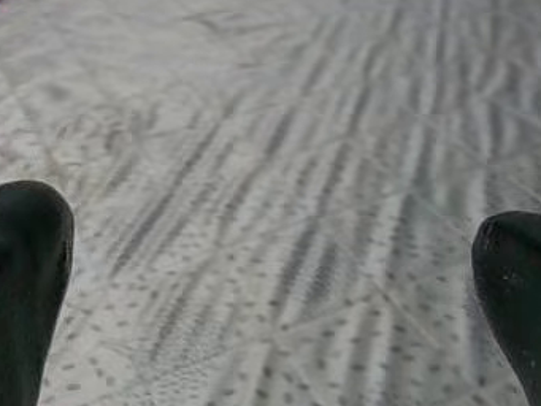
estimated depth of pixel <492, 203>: 58cm
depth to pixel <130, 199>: 60cm
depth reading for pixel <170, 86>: 76cm
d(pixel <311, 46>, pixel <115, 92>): 26cm
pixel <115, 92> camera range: 76cm
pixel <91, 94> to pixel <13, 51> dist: 18cm
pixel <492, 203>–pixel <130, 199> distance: 33cm
